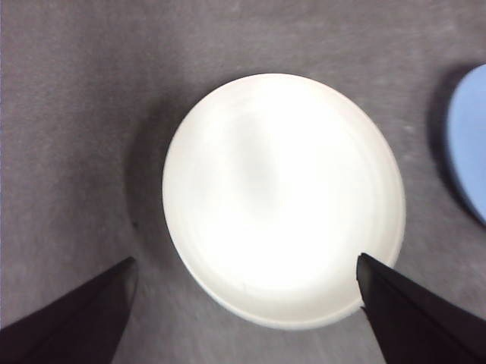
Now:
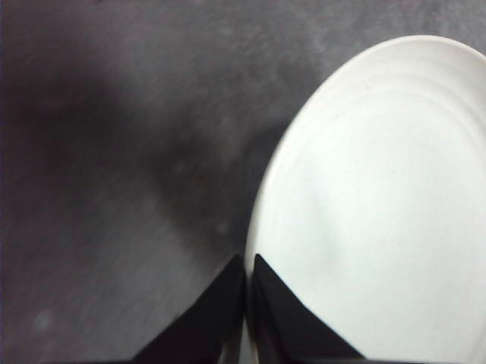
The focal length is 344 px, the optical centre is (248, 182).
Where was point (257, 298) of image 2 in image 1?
on the gripper
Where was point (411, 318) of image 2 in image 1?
out of view
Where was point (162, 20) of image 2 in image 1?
out of view
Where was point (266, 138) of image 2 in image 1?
[448, 72]
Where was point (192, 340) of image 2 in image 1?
on the gripper
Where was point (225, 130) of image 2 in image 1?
[417, 60]
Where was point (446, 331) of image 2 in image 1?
out of view
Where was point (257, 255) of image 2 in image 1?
on the gripper
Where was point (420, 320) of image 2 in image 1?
out of view
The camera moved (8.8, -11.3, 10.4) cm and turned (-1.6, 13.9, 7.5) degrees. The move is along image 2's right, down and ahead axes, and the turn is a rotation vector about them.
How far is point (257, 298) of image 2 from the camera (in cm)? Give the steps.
Same point in image 1: it moves with the camera, so can't triangulate
Depth ~ 9.9 cm
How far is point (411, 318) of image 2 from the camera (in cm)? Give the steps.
Same point in image 1: out of view, so can't triangulate
Depth ~ 17.7 cm
